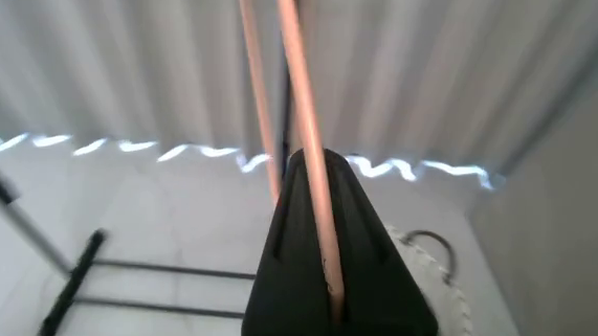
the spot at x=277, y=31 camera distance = 45.4 in
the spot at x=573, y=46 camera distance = 47.5 in
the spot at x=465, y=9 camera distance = 44.1 in
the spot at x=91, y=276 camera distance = 46.8 in
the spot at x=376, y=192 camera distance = 62.1 in
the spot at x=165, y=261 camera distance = 49.6 in
